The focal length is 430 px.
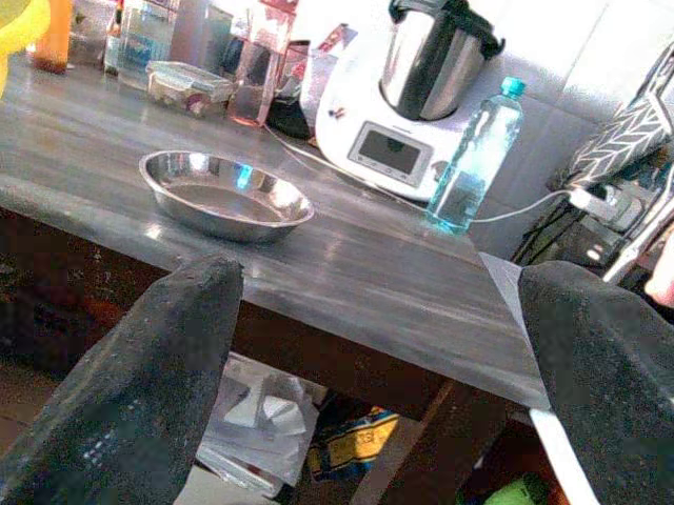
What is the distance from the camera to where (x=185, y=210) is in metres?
0.338

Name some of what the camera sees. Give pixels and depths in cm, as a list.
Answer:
- steel bowl (222, 194): 42.3 cm

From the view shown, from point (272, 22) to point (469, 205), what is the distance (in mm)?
461

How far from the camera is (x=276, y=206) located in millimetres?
438

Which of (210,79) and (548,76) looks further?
(548,76)

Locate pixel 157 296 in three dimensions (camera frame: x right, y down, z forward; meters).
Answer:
(-0.031, 0.009, 0.074)

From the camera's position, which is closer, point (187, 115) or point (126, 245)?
point (126, 245)

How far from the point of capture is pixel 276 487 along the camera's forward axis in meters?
0.709

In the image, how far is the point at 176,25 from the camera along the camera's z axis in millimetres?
867

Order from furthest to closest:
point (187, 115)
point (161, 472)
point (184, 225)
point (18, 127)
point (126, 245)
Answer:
point (187, 115)
point (18, 127)
point (184, 225)
point (126, 245)
point (161, 472)

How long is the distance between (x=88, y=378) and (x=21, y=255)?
1.179ft

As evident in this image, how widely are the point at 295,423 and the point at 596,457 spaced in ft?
2.543

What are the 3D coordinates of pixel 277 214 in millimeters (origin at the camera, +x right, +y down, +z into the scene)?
(-61, -31, 432)

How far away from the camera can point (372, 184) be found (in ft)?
2.310

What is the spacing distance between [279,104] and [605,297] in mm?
824

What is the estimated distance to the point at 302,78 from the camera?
86.7 centimetres

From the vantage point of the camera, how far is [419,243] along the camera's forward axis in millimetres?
546

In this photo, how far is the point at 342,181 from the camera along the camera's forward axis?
0.689 metres
